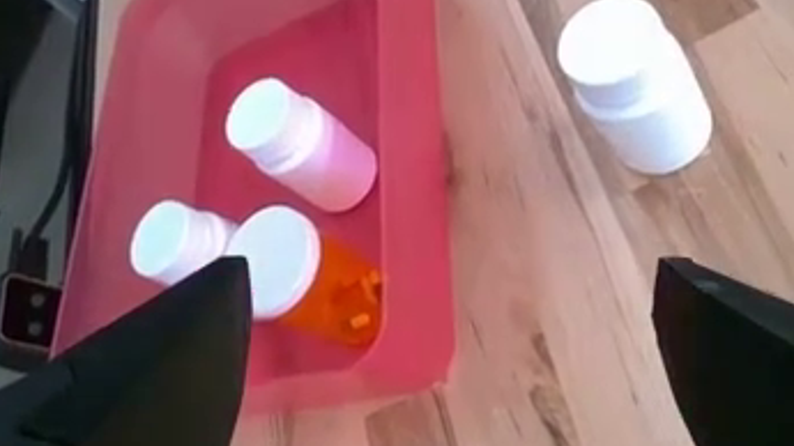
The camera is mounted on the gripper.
What does the white bottle seen at (622, 56) measure across? No need to be exact.
Answer:
Roughly 4 cm
What's the 3D distance the white bottle seen at (622, 56) to the red basket seen at (300, 8)? No need to be exact.
Answer:
Roughly 25 cm
closer to camera: the white bottle seen at (622, 56) or the red basket seen at (300, 8)?
Answer:
The white bottle
